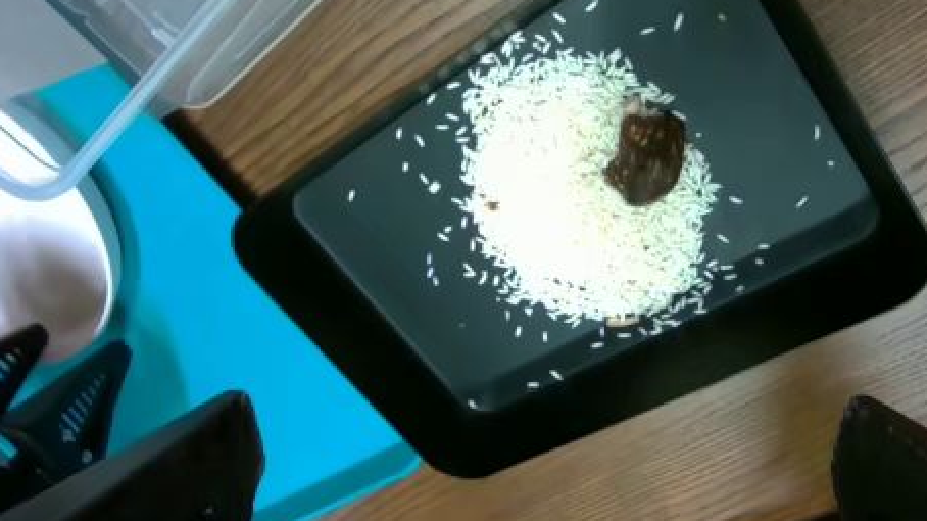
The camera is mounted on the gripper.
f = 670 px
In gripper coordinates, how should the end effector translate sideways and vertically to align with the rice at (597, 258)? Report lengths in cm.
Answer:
In the gripper's frame, pointing the fingers straight at the rice at (597, 258) calls for a shift of 2.5 centimetres to the right and 9.8 centimetres down.
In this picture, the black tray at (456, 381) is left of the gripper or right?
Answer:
Left, no doubt.
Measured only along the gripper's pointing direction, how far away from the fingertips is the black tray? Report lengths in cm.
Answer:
Close to 23.0 centimetres.
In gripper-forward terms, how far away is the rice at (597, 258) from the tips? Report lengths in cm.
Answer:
About 21.4 centimetres.
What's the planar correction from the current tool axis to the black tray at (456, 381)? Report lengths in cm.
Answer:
The gripper should go 5.2 centimetres to the left and 18.9 centimetres down.
